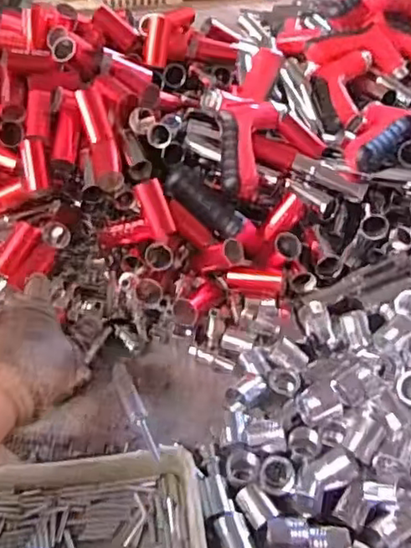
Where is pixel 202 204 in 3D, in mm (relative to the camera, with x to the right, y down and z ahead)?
(-4, -78, 695)

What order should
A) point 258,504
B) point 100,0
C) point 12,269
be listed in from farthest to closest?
point 100,0 → point 12,269 → point 258,504

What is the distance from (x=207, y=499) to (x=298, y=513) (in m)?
0.08

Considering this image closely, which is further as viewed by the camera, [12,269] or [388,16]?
[388,16]

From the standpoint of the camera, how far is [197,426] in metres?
0.61

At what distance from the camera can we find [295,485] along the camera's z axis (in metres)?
0.56

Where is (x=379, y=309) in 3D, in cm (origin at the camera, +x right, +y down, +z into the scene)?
(18.2, 3.7, 66.9)

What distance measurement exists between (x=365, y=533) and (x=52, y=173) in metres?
0.49

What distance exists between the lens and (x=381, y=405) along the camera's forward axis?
56.8 centimetres

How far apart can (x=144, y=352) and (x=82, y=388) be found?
0.250 ft

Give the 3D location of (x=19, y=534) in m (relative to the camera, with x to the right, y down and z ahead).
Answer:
(-0.158, 0.220, 0.536)

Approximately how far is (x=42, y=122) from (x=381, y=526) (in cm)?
55.7

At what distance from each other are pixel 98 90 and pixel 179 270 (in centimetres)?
23.0

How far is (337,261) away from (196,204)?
6.58 inches

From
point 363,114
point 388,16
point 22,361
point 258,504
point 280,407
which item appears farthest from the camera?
point 388,16

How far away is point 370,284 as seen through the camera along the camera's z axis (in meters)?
0.71

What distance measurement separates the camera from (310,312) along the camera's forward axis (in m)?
0.66

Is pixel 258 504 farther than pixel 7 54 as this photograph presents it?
No

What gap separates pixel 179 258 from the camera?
73.8cm

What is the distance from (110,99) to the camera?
0.72 metres

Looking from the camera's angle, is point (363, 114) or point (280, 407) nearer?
point (280, 407)

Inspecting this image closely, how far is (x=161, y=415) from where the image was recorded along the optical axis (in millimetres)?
622

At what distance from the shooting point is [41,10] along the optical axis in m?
0.77
